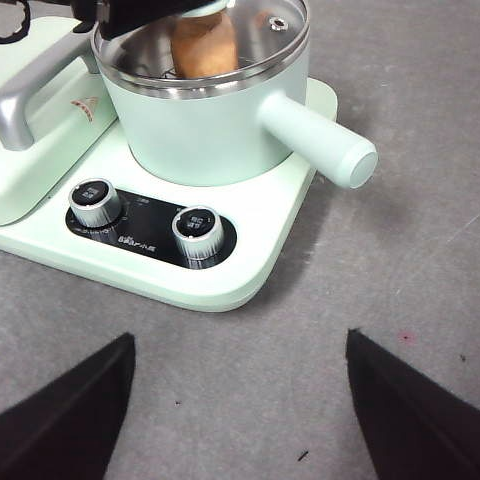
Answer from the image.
To move the chrome handle onto the spot of the lid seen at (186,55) by the shortest path, which way does it go in the image, right or left?
1. left
2. right
2. right
If I drag the lid straight toward the chrome handle, which way does it move in the image, right or left?
1. left
2. right
1. left
